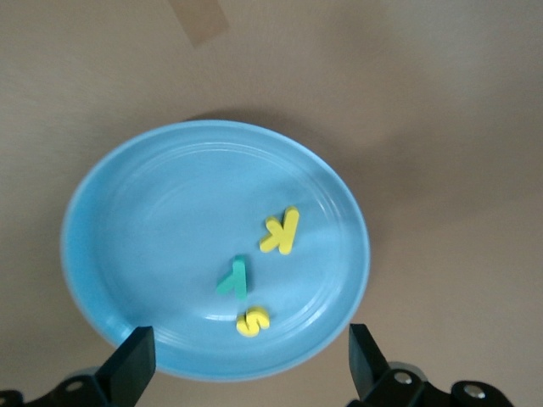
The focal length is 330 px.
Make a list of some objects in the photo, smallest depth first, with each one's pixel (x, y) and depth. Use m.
yellow foam letter: [280, 236]; 0.222 m
blue plate: [164, 233]; 0.226 m
yellow foam letter: [255, 319]; 0.250 m

